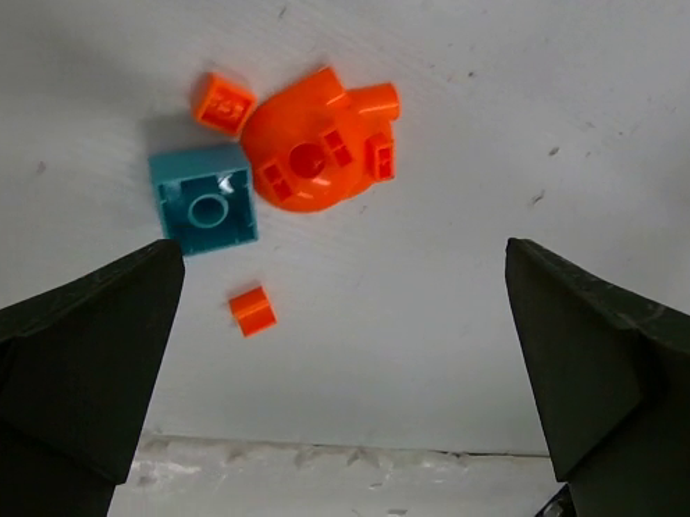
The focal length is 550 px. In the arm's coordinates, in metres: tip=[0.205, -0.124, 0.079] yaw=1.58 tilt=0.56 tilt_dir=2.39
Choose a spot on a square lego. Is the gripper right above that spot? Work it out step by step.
Square lego: pixel (201, 184)
Where the gripper would land: (288, 177)
Gap right in the picture ≈ -0.029 m
Gap up in the picture ≈ 0.001 m
Picture right, in the arm's axes = (cos(yaw), sin(yaw)) = (cos(1.58), sin(1.58)) = (-0.009, 1.000)
Picture up, in the arm's axes = (-sin(yaw), cos(yaw)) = (-1.000, -0.009)
Move = gap right × picture right + gap up × picture up = -0.029 × (-0.009, 1.000) + 0.001 × (-1.000, -0.009) = (-0.001, -0.029) m
Target = tip + move = (0.205, -0.124) + (-0.001, -0.029) = (0.204, -0.153) m
Length of the move = √((-0.001)² + (-0.029)²) = 0.029 m
Lined up (within 0.02 m)? 0.029 ≥ 0.02, so no
